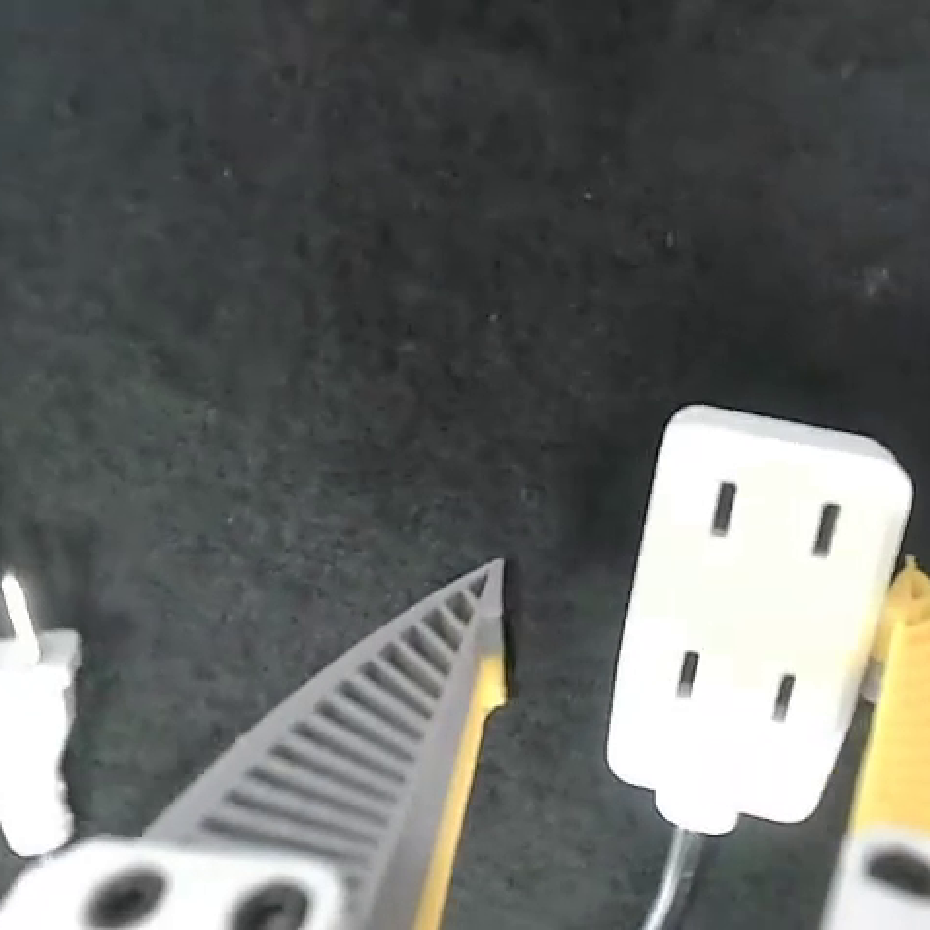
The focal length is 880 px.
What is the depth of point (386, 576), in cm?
14.0
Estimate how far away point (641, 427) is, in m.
0.128
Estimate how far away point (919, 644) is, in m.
0.103
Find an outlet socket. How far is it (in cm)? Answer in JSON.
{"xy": [765, 602], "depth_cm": 11.4}
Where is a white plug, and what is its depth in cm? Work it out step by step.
Position in the image: (14, 744)
Opposite edges: (18, 584), (18, 855)
Span in the image = 855 - 584 = 271 px
Physical span ~ 5.1 cm
Depth = focal length * physical span / span in the image = 880 * 5.1 / 271 = 16.6 cm
